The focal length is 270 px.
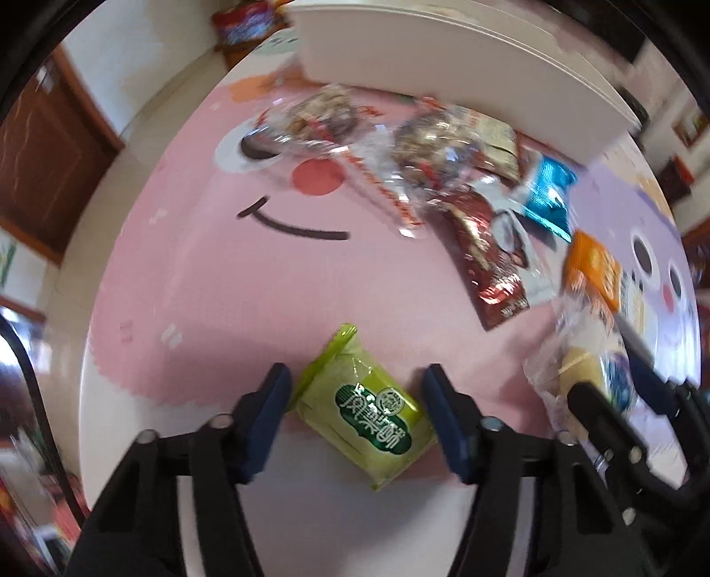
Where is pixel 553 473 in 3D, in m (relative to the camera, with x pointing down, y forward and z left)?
(0.052, 0.053, -0.060)

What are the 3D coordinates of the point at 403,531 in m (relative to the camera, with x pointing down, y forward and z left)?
(0.113, 0.097, -0.025)

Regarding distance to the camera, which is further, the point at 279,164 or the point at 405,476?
the point at 279,164

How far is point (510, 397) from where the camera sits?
0.115 meters

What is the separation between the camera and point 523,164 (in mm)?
142

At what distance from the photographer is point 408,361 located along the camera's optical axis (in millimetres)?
122

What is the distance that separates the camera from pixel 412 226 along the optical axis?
0.463 ft

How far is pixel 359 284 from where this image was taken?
0.132 m

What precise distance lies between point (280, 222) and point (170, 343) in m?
0.091

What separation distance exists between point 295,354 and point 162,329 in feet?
0.265

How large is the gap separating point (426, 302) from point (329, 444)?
0.081 m

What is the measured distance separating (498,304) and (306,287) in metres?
0.095

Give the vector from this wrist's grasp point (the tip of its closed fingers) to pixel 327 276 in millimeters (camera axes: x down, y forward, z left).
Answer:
(-47, 3, 12)

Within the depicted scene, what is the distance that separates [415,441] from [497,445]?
4.0 centimetres

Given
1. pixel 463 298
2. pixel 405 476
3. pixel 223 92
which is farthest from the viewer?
pixel 223 92

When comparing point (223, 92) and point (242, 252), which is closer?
point (242, 252)

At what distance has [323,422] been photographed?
10.0 cm

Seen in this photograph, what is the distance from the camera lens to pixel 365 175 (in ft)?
0.450

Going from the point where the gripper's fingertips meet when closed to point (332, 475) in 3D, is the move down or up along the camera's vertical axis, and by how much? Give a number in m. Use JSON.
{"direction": "down", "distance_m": 0.045}

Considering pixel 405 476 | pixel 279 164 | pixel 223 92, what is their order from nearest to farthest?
1. pixel 405 476
2. pixel 279 164
3. pixel 223 92

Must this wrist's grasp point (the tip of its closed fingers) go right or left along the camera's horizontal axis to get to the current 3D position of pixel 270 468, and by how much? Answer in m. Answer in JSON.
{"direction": "left", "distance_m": 0.039}

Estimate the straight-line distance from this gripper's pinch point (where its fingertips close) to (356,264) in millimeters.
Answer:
53

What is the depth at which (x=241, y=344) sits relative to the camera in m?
0.124

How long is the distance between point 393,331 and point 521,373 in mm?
73

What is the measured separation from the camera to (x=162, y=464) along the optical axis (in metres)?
0.056

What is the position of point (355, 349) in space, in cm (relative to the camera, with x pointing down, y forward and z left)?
(1.9, 10.9, -0.1)

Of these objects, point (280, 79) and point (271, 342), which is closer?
point (271, 342)
